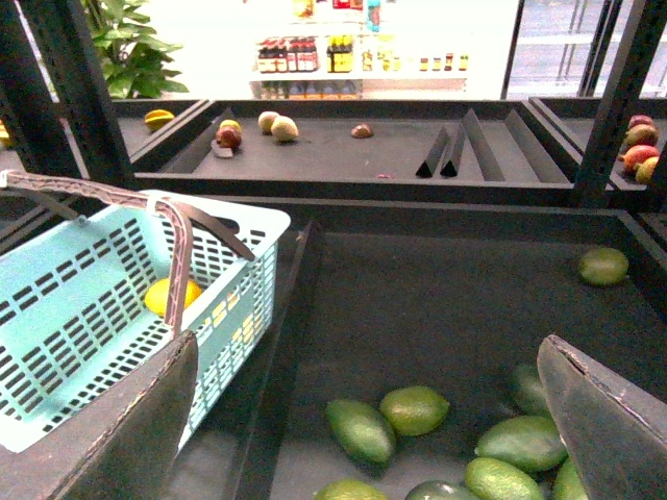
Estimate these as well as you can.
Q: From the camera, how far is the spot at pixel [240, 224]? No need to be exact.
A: 59 cm from the camera.
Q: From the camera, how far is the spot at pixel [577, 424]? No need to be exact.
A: 9 cm from the camera.
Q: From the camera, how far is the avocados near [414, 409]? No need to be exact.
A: 51 cm from the camera.
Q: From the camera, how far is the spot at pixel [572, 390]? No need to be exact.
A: 9 cm from the camera.
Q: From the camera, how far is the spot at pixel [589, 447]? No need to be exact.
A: 8 cm from the camera.
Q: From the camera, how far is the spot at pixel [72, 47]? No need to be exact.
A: 79 cm from the camera.
